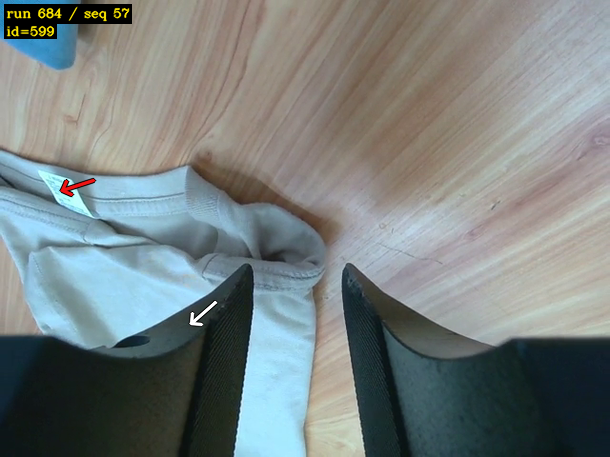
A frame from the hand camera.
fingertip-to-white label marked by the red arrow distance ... 162 mm.
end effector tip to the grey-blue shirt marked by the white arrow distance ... 65 mm.
